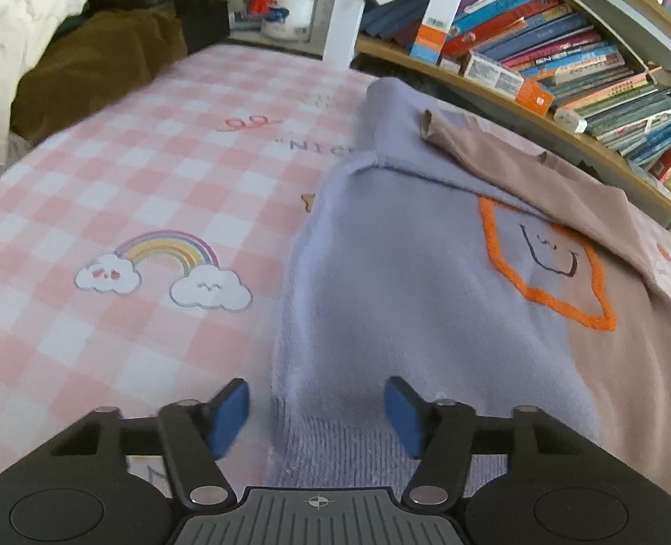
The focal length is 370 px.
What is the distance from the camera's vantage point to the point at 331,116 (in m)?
0.36

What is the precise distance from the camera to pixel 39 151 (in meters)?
0.24

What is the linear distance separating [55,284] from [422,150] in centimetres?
30.2

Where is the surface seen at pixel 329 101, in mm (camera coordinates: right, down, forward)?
(-5, -191, 389)

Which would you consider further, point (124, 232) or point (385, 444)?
point (124, 232)

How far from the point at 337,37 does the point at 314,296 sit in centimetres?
44.1

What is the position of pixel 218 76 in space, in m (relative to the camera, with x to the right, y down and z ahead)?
(-0.136, -0.236, 0.390)

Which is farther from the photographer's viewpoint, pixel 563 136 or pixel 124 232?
pixel 563 136

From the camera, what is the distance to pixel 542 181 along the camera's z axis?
34.6cm

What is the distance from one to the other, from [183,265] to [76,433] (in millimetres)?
137

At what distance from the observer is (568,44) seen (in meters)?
0.43

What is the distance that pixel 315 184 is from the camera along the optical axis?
0.27 meters

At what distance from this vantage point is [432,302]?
21.0 centimetres

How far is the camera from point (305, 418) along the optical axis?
145mm

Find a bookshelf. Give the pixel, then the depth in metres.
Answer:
[570, 63], 0.452 metres

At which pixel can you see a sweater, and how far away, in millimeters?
(419,290), 214 millimeters

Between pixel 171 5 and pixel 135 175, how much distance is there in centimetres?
33.7

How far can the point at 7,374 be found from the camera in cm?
12.9

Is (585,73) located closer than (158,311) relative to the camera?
No
